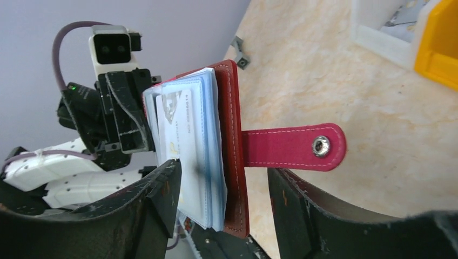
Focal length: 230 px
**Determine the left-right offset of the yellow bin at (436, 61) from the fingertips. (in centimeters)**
Right 21.6 cm

